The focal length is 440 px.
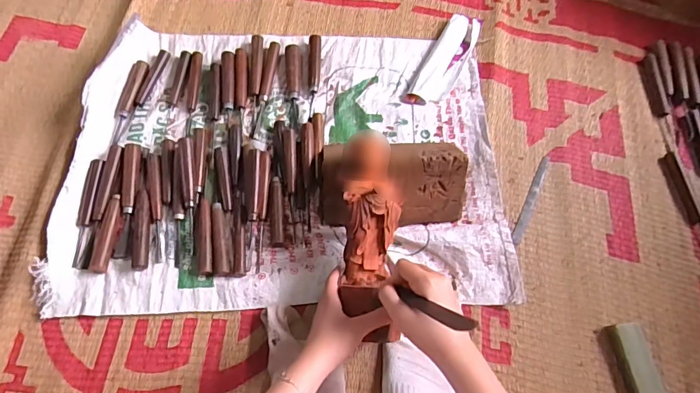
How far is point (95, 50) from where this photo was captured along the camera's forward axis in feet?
2.52

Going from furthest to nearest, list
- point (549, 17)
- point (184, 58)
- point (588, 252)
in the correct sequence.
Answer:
point (549, 17), point (184, 58), point (588, 252)

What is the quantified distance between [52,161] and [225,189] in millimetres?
270

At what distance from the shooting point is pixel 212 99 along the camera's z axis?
71.7 cm

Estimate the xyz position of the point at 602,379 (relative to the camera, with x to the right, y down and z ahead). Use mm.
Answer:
(345, 251, 614)

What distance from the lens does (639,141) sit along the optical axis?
2.464 ft

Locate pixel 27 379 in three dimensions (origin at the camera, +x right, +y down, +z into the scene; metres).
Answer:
(-0.425, 0.242, 0.557)

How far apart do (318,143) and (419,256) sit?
23.3 centimetres

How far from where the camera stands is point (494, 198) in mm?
680

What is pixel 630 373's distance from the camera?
1.948 feet

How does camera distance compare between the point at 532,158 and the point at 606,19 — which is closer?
the point at 532,158

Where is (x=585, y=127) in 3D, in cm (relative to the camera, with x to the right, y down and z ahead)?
(39.0, -11.4, 75.3)

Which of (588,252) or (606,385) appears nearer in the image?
(606,385)

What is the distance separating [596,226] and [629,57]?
0.33 meters

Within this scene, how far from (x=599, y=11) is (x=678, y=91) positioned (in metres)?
0.20

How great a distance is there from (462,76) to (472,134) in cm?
11.5

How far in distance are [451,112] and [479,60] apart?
12.4cm

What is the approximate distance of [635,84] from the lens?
791 millimetres

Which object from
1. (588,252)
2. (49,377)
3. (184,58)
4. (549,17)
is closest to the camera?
(49,377)

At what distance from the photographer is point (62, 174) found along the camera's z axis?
2.049 feet

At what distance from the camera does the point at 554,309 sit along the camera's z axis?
2.100 ft

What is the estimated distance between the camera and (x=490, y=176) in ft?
2.26

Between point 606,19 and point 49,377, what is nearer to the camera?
point 49,377
